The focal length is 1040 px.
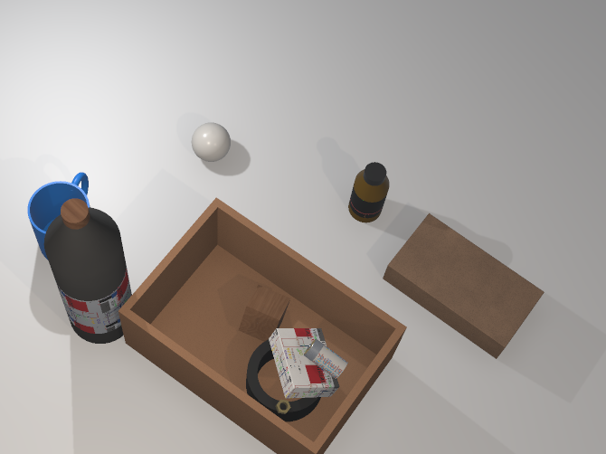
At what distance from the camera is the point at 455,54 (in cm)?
163.7

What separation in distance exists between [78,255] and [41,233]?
0.21m

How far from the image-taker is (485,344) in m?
1.41

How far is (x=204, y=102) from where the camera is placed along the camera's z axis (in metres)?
1.56

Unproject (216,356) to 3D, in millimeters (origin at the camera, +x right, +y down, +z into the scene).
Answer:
(-116, 174, 1389)

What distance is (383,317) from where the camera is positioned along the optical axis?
1306 mm

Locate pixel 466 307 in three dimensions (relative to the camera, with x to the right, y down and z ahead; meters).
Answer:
(0.219, 0.109, 1.398)

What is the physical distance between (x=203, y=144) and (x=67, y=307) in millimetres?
319

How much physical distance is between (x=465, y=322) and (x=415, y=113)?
14.05 inches

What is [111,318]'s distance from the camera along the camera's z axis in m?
1.32

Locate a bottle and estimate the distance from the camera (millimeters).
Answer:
(89, 269), 1175 millimeters

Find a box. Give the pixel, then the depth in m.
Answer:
(462, 285), 1.412 m

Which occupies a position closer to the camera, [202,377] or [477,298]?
[202,377]

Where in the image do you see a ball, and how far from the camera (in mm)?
(211, 142), 1474 mm

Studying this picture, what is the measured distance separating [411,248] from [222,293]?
0.27 metres

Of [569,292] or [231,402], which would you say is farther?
[569,292]

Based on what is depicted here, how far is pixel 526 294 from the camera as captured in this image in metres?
1.41

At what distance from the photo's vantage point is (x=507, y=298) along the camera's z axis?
140.9 centimetres

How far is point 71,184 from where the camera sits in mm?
1376
